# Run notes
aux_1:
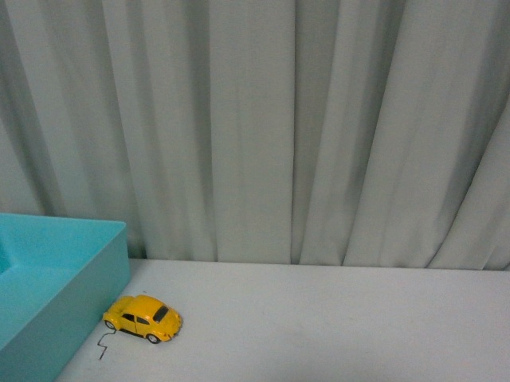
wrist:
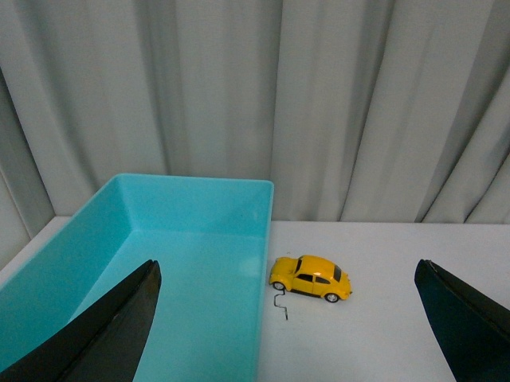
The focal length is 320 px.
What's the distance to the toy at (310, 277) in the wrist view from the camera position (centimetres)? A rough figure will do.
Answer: 40
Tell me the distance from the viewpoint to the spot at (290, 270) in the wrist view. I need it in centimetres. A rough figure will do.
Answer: 41
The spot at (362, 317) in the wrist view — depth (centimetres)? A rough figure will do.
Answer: 39
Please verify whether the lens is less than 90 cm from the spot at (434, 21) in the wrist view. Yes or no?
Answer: yes
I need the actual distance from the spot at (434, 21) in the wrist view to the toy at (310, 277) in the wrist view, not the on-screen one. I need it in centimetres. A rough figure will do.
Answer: 34
